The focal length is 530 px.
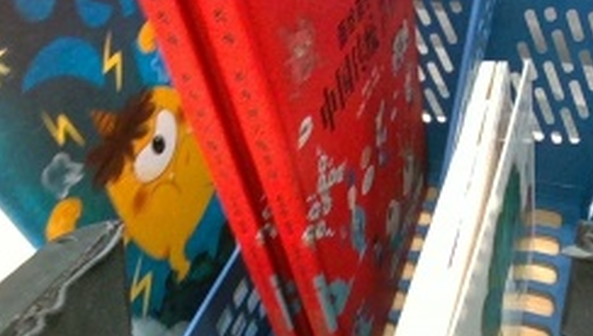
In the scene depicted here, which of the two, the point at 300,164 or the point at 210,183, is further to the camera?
the point at 210,183

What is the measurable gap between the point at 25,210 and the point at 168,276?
0.268 feet

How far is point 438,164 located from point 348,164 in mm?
174

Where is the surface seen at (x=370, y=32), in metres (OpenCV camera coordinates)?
(0.032, -0.057, 0.231)

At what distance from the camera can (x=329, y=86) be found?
19.3 centimetres

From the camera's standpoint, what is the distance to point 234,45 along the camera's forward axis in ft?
0.466

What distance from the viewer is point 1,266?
14.35 inches

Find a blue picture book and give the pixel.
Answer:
(30, 76)

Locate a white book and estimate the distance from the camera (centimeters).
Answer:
(465,286), 16.7 centimeters

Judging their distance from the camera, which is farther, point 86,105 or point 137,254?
point 137,254

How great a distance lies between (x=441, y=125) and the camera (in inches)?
13.96

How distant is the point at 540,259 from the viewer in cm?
32.5

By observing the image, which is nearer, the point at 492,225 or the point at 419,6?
the point at 492,225

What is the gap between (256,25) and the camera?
14.4cm

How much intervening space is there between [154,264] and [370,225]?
104 mm

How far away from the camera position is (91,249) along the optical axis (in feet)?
0.267

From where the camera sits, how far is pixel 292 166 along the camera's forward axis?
0.170 metres

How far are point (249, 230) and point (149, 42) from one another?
10.2cm

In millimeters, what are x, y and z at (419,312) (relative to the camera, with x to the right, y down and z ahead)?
(39, 45, 162)
